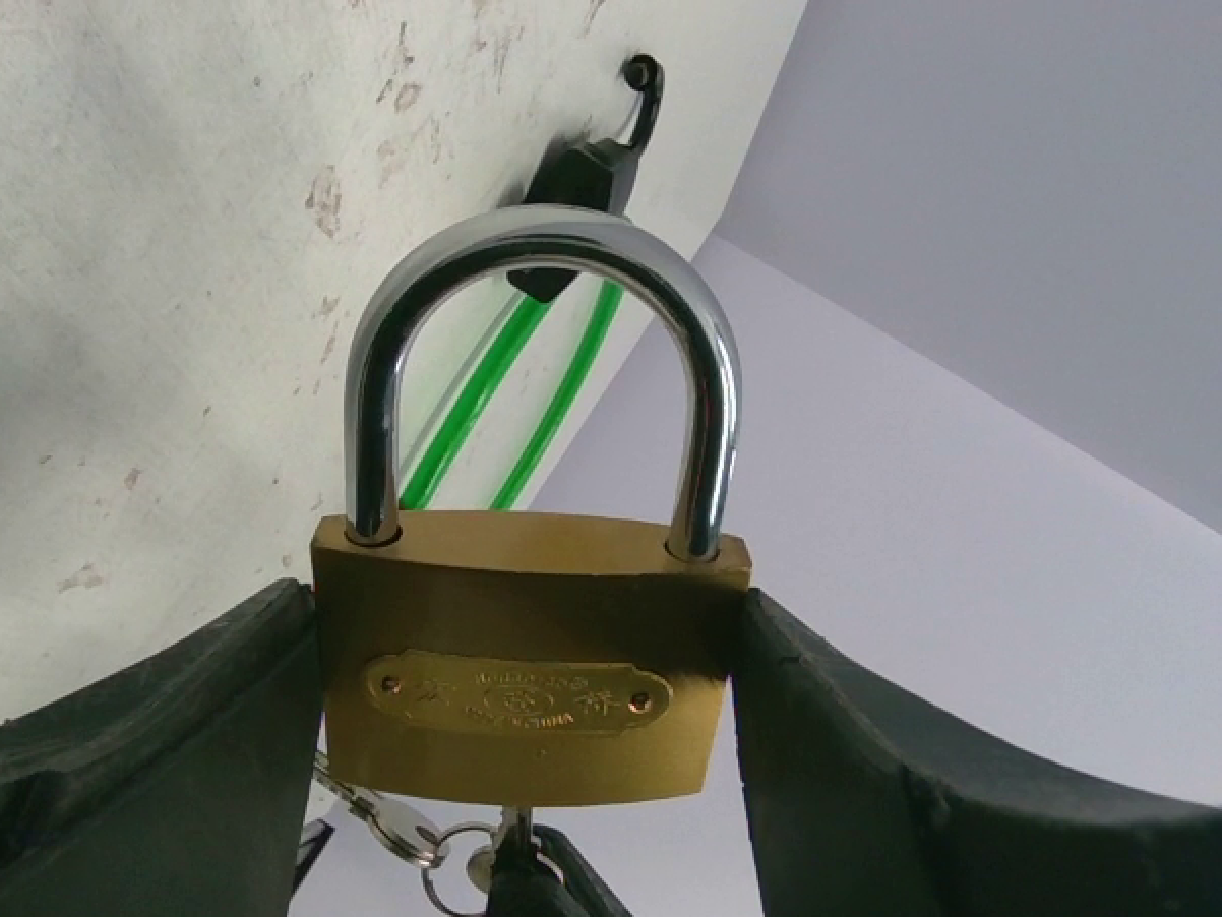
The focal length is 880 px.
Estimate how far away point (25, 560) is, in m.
0.171
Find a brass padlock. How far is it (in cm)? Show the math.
Pixel: (525, 631)
Edges: (509, 208), (545, 807)
Span in the image = sqrt((545 - 509)^2 + (807 - 208)^2) = 600 px
Actual span: about 9.5 cm
Distance = focal length * actual span / span in the image = 880 * 9.5 / 600 = 13.9 cm
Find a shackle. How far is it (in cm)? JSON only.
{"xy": [513, 238], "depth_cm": 11.8}
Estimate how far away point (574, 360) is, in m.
0.603
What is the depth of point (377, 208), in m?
0.221
